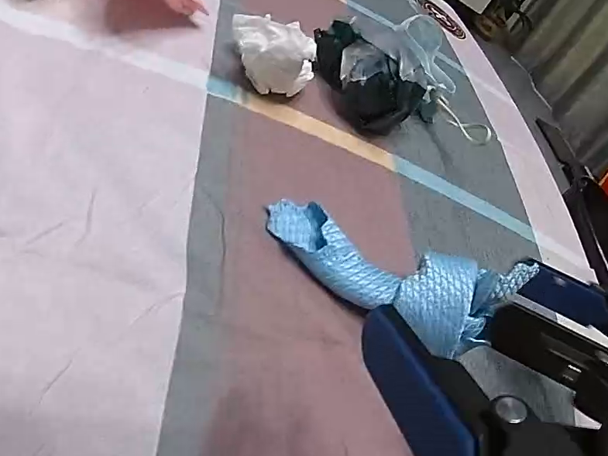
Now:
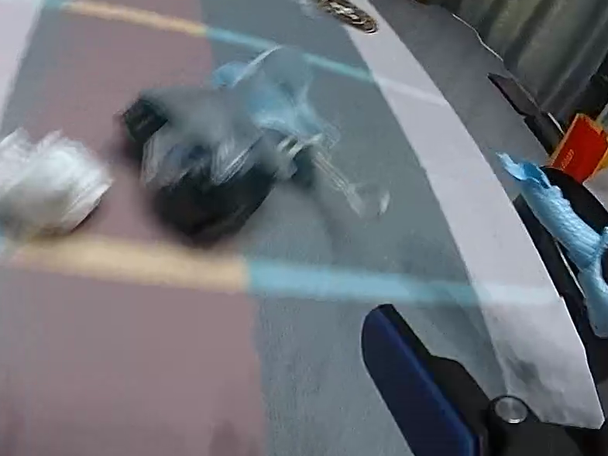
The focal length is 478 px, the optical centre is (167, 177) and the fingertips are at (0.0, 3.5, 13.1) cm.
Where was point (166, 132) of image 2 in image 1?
[358, 46]
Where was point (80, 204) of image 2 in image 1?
[300, 79]
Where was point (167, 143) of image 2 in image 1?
[360, 53]
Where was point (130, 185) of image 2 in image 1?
[318, 83]
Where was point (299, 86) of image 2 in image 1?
[432, 48]
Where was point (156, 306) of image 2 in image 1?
[344, 163]
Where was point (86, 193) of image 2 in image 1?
[305, 72]
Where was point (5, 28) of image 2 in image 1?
out of view
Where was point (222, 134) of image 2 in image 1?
[400, 54]
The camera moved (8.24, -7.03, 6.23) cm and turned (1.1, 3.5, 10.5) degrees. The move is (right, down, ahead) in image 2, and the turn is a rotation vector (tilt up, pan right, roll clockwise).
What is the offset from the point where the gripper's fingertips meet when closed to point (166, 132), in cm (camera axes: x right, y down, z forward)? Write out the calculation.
Same point in image 1: (358, 46)
Lens distortion: too large to triangulate
Depth by eye ≈ 20.6 cm
Right of the camera = (x − centre x) × depth / focal length = (166 − 167) × 20.6 / 478 = 0.0 cm
Down from the camera = (y − centre y) × depth / focal length = (132 − 177) × 20.6 / 478 = -1.9 cm
Offset = (right, down, depth) − fingertips = (0.0, -1.9, 20.6) − (0.0, 3.5, 13.1) = (0.0, -5.4, 7.5) cm
Between the fingers? no
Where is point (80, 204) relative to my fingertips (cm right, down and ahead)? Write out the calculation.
Same point in image 1: (300, 79)
Lens distortion: small
With the camera's turn undone = (300, 79) rotated by (-1.1, -3.5, -10.5) degrees = (250, 70)
Shift in x = 250 − 80 = 170 px
Pixels from centre = 250 − 167 = 83 px
Depth = (focal length × move right − pixels from centre × move ahead) / shift = (478 × 8.24 − 83 × 6.23) / 170 = (3938.72 − 517.09) / 170 = 3421.63 / 170 = 20.1 cm
Right of the camera = (x − centre x) × depth / focal length = (80 − 167) × 20.1 / 478 = -3.7 cm
Down from the camera = (y − centre y) × depth / focal length = (204 − 177) × 20.1 / 478 = 1.1 cm
Offset = (right, down, depth) − fingertips = (-3.7, 1.1, 20.1) − (0.0, 3.5, 13.1) = (-3.7, -2.4, 7.0) cm
Between the fingers? no
